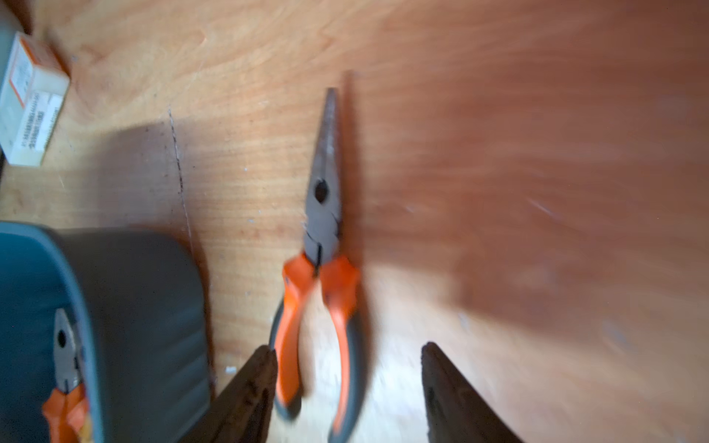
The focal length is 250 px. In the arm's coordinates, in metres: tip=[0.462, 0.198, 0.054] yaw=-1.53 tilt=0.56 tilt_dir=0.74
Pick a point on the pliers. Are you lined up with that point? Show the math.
Pliers: at (321, 263)
Spot straight below the gripper: (365, 333)
Offset right in the image ≈ -0.021 m
Offset up in the image ≈ 0.029 m
Image right, in the arm's axes = (cos(yaw), sin(yaw)) = (cos(-1.53), sin(-1.53)) = (0.041, -0.999)
Image up, in the arm's axes = (-sin(yaw), cos(yaw)) = (0.999, 0.041)
Move = offset right × image right + offset up × image up = -0.021 × (0.041, -0.999) + 0.029 × (0.999, 0.041) = (0.028, 0.022) m
Goal = tip + move = (0.462, 0.198) + (0.028, 0.022) = (0.490, 0.220) m
Distance to move = √(0.028² + 0.022²) = 0.036 m
Lined up (within 0.02 m)? 0.036 ≥ 0.02, so no
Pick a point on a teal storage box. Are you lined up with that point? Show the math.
Teal storage box: at (122, 277)
Spot straight below the gripper: (365, 333)
Offset right in the image ≈ -0.115 m
Offset up in the image ≈ 0.021 m
Image right, in the arm's axes = (cos(yaw), sin(yaw)) = (cos(-1.53), sin(-1.53)) = (0.041, -0.999)
Image up, in the arm's axes = (-sin(yaw), cos(yaw)) = (0.999, 0.041)
Move = offset right × image right + offset up × image up = -0.115 × (0.041, -0.999) + 0.021 × (0.999, 0.041) = (0.016, 0.116) m
Goal = tip + move = (0.462, 0.198) + (0.016, 0.116) = (0.478, 0.314) m
Distance to move = √(0.016² + 0.116²) = 0.117 m
Lined up (within 0.02 m)? 0.117 ≥ 0.02, so no
